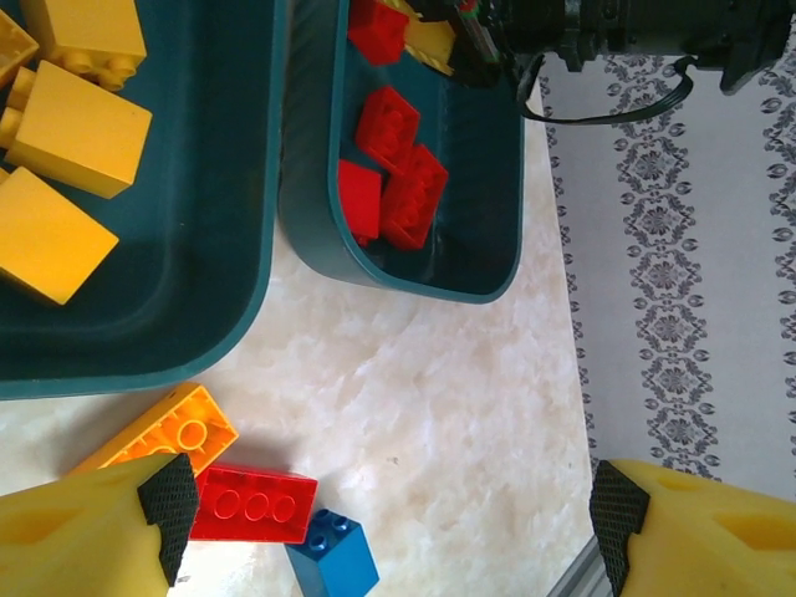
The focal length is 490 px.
In the camera's image, would moving the blue lego @ (332, 562) straight to the right head it toward the orange lego @ (67, 129)? No.
To spot the orange lego @ (67, 129) near the beginning of an edge-to-edge sweep of the photo, should the sweep begin at the left or right edge? Left.
If the robot collected items in top-down order as shown in the photo, which of the blue lego @ (332, 562) or the orange lego @ (67, 129) would be collected later? The blue lego.
